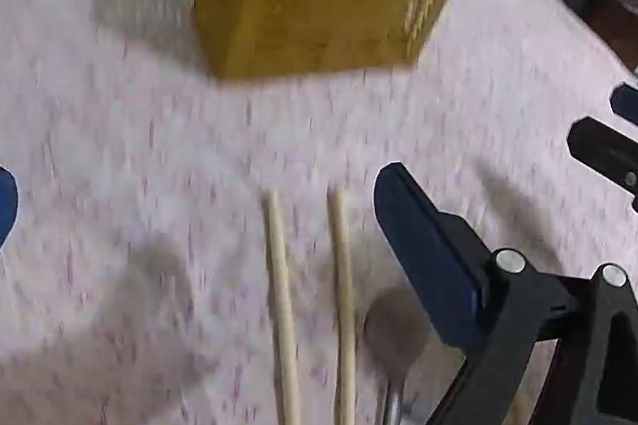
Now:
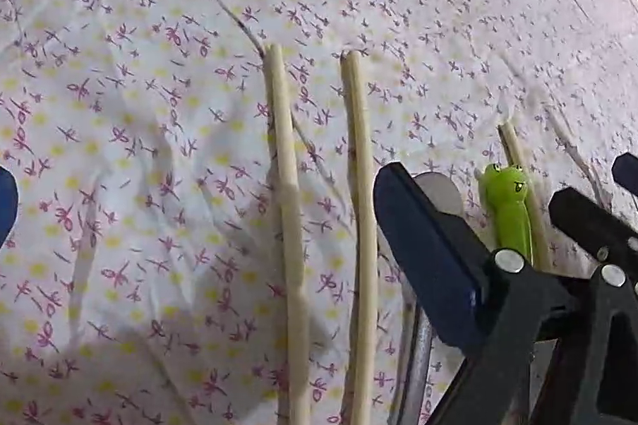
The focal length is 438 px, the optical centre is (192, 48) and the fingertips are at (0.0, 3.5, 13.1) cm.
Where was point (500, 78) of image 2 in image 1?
[471, 186]
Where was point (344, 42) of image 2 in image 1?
[330, 177]
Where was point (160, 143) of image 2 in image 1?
[181, 275]
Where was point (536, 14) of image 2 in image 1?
[511, 111]
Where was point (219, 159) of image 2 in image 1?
[228, 286]
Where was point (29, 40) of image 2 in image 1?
[69, 196]
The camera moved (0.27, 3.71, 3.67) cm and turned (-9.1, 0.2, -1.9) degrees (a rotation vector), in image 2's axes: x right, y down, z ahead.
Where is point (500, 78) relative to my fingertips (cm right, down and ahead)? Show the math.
In image 1: (471, 186)
Lens distortion: noticeable, but triangulation still works here
Without the rotation = (471, 186) rotated by (9.1, -0.2, 1.9) degrees = (455, 121)
Shift in x = 455 − 500 = -45 px
Pixels from centre = 455 − 192 = 263 px
Depth = (focal length × move right − pixels from centre × move ahead) ÷ shift = (438 × 0.27 − 263 × 3.67) ÷ (-45) = (118.26 − 965.21) ÷ (-45) = -846.95 ÷ (-45) = 18.8 cm
Right of the camera ≈ 16.1 cm
Down from the camera ≈ 1.6 cm
From the fingertips = (right, down, depth) − fingertips = (16.1, 1.6, 18.8) − (0.0, 3.5, 13.1) = (16.1, -1.9, 5.7) cm
Between the fingers? no
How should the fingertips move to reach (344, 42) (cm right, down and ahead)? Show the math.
In image 1: (330, 177)
Lens distortion: too large to triangulate
Depth by eye ≈ 18.6 cm
Right of the camera ≈ 6.7 cm
Down from the camera ≈ -0.3 cm
From the fingertips = (right, down, depth) − fingertips = (6.7, -0.3, 18.6) − (0.0, 3.5, 13.1) = (6.7, -3.8, 5.5) cm
Between the fingers? no
